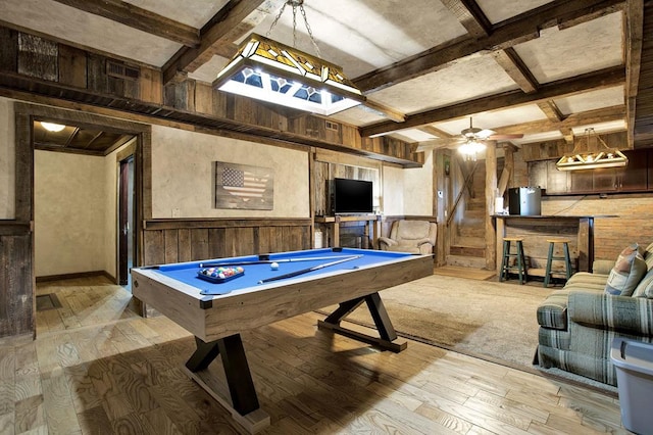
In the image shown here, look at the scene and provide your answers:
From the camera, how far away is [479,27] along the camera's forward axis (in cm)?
258

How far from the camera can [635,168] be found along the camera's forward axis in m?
6.76

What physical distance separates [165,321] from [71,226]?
405cm

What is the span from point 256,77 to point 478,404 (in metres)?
2.45

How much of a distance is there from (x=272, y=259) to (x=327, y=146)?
9.95 ft

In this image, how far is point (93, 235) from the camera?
6.54 meters

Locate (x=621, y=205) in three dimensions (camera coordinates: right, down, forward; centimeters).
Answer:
(608, -24, 698)

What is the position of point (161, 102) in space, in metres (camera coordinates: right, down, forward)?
(-1.73, -1.20, 3.56)

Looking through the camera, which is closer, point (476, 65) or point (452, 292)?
point (476, 65)

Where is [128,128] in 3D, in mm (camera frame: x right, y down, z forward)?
(-2152, -968, 3678)

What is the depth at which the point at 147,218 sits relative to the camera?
3.79m

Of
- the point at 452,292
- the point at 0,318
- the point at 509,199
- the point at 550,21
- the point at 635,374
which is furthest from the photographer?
the point at 509,199

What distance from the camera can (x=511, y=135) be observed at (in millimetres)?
5344

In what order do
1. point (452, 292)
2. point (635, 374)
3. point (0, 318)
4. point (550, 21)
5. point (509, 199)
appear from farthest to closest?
point (509, 199)
point (452, 292)
point (0, 318)
point (550, 21)
point (635, 374)

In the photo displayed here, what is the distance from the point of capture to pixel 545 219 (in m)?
5.74

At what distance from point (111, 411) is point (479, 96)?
4941mm

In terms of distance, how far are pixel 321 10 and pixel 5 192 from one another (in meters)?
3.19

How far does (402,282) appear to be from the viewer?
277 cm

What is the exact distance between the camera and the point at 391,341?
2.88 metres

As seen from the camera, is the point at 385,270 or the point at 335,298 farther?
the point at 385,270

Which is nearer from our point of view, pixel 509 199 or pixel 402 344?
pixel 402 344

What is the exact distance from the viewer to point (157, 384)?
233cm

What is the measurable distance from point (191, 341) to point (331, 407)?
5.53 feet
